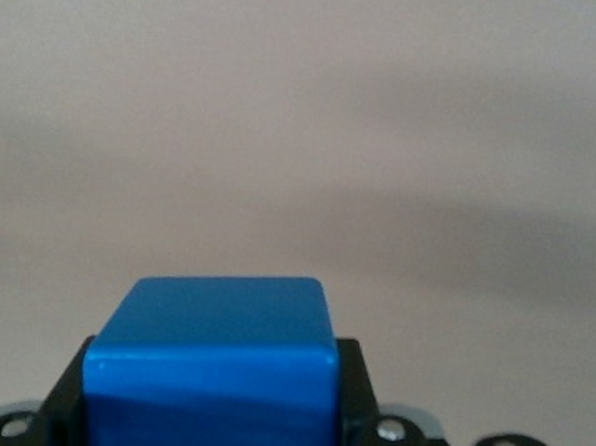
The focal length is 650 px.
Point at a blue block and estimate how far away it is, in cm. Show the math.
Position in the image: (210, 373)
Edge pixels: (87, 406), (337, 406)
Apparent span = 337 - 87 = 250 px
Real span ~ 4.9 cm
Distance = focal length * real span / apparent span = 650 * 4.9 / 250 = 12.7 cm
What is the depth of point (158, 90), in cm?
39.6
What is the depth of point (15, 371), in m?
0.459
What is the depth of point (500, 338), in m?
0.414
